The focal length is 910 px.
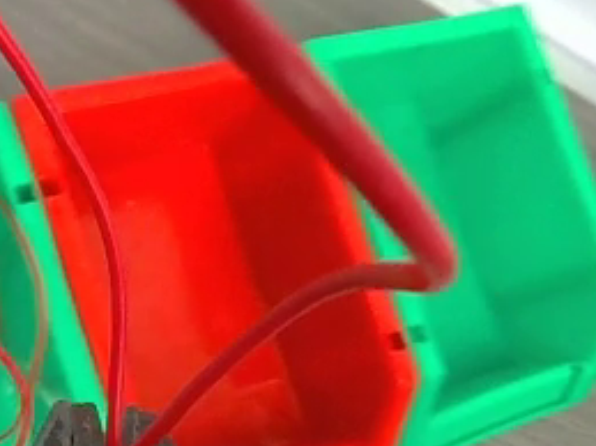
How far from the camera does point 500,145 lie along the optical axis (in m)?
0.448

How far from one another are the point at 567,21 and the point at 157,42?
0.251m

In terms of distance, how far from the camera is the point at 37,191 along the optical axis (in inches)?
11.89

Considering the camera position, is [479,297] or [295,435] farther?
[479,297]

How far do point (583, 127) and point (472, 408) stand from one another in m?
0.210

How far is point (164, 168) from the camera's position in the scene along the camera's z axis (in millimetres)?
411

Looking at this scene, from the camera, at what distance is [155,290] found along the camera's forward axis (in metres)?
0.393

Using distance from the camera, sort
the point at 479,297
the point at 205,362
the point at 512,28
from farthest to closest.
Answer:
1. the point at 479,297
2. the point at 512,28
3. the point at 205,362

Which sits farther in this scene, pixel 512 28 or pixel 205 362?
pixel 512 28

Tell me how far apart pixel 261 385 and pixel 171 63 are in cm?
15.7

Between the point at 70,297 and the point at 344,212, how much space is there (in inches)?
4.49

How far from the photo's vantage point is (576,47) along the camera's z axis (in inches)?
22.44

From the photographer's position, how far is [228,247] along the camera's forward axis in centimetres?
41.6

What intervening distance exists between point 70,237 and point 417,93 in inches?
8.73

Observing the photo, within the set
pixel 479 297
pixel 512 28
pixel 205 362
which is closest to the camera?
pixel 205 362

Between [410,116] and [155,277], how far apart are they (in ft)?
0.540

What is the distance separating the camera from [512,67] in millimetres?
434

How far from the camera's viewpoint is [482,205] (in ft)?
1.527

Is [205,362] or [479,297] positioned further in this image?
[479,297]

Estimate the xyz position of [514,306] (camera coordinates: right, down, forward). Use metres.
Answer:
(0.102, 0.042, 0.461)

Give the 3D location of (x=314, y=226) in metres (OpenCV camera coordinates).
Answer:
(0.005, 0.002, 0.370)

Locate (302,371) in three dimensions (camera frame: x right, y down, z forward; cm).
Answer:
(0.2, 6.5, 39.9)

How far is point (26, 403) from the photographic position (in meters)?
0.340
